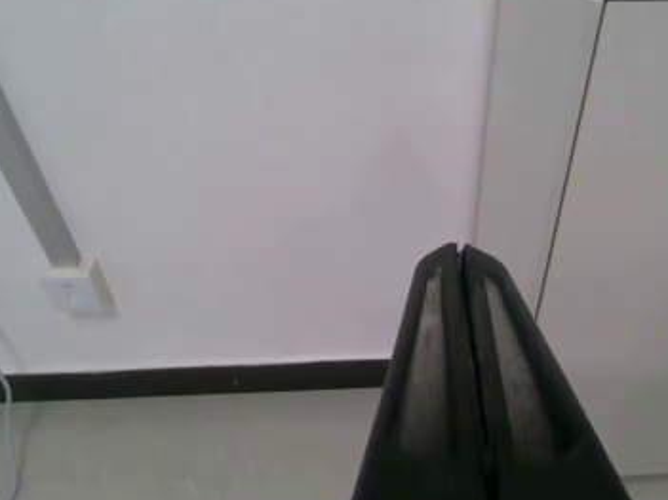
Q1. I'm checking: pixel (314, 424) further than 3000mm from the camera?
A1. no

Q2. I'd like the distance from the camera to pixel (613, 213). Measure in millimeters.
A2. Pixel (613, 213) sits about 509mm away.

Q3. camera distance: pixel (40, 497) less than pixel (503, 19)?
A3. no

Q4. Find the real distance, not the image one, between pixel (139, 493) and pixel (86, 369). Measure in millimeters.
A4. Roughly 232mm in a straight line.

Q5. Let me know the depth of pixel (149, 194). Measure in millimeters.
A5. Its depth is about 865mm.

